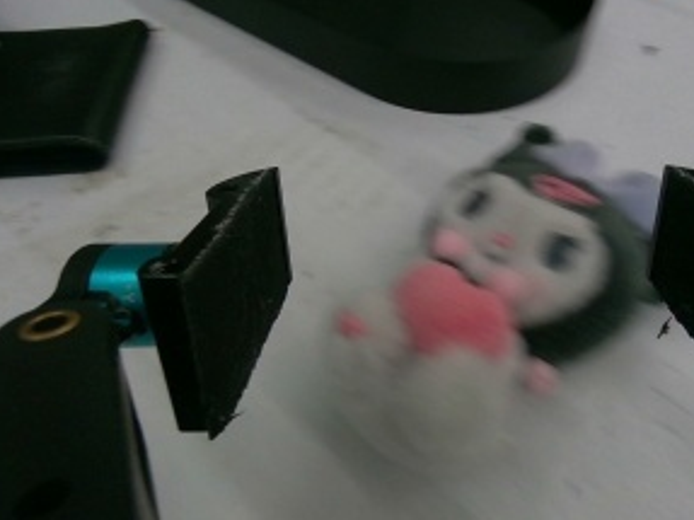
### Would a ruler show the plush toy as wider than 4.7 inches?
no

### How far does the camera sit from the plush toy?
5 inches

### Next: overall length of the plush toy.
4 inches

